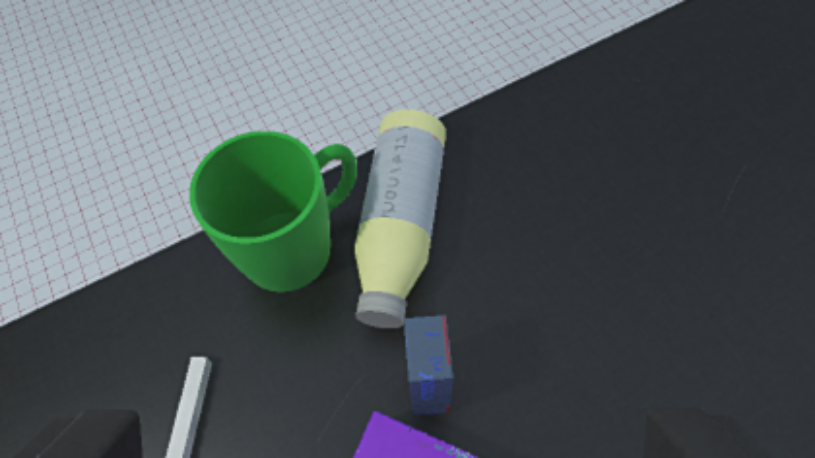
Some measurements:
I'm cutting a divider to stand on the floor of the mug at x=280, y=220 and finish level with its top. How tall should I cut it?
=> 3.3 inches
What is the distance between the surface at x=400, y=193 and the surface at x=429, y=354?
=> 4.8 inches
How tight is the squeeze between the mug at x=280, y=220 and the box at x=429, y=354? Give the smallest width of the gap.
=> 3.2 inches
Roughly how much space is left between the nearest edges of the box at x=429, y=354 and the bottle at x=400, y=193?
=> 0.7 inches
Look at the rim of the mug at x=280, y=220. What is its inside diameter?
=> 2.8 inches
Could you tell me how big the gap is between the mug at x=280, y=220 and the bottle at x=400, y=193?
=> 0.3 inches
